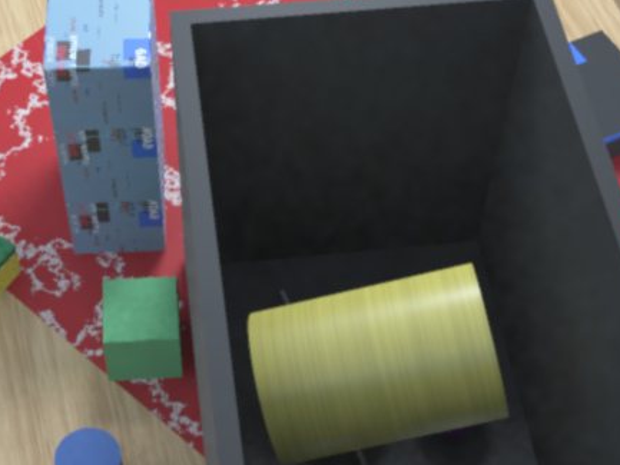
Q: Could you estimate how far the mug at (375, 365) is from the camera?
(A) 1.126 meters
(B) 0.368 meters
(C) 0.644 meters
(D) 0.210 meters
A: (C) 0.644 meters
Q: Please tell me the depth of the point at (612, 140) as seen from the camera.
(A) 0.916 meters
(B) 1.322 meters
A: (A) 0.916 meters
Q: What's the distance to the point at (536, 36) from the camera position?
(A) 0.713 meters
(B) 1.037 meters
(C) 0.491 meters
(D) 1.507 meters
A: (A) 0.713 meters
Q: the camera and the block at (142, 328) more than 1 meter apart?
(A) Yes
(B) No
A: (B) No
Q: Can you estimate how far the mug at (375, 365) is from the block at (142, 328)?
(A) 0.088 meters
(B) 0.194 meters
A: (B) 0.194 meters
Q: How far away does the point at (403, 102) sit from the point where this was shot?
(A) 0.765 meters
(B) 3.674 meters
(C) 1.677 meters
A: (A) 0.765 meters
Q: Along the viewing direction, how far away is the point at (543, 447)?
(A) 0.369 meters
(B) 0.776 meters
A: (B) 0.776 meters
